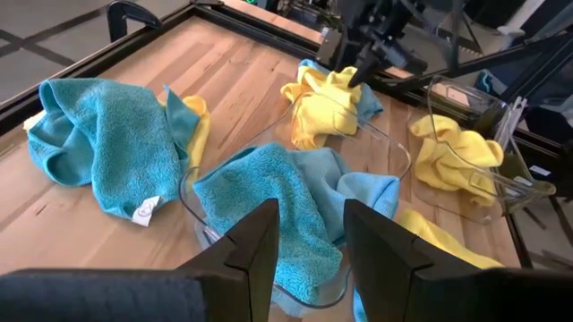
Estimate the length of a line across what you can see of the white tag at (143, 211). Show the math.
Actual size ≈ 3.0 cm
Edges: (138, 224), (150, 198)
Size in the image = √((150 - 138)² + (224 - 198)²) = 29 px
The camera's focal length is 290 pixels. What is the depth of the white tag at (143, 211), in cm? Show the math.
Depth = focal length × actual size / size in the image = 290 × 3.0 / 29 = 30.0 cm
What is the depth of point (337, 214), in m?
0.31
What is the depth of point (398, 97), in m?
0.68
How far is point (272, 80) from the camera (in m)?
0.58
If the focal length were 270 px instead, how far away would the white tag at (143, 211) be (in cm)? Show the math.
Depth = focal length × actual size / size in the image = 270 × 3.0 / 29 = 27.9 cm
